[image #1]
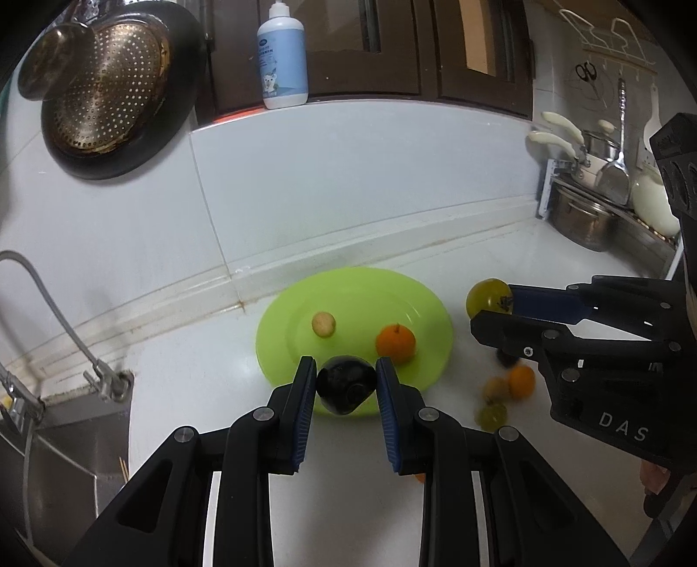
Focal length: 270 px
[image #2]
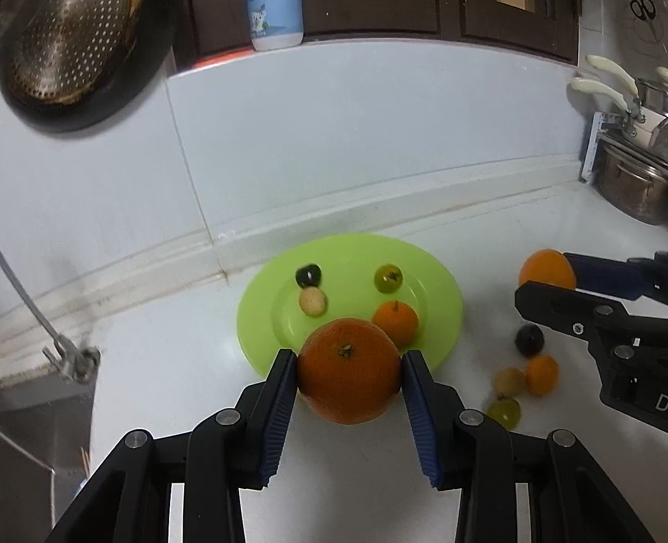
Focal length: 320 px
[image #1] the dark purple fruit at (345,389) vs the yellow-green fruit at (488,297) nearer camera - the dark purple fruit
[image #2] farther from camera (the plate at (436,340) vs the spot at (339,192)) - the spot at (339,192)
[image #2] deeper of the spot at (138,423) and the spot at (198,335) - the spot at (198,335)
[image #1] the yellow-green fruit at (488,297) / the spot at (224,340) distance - 0.300 metres
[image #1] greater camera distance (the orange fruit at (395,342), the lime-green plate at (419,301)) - the lime-green plate
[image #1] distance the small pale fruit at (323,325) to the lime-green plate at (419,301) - 0.119 metres
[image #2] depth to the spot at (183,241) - 0.357 metres
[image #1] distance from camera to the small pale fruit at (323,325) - 0.288 metres
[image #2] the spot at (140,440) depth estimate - 0.063 metres
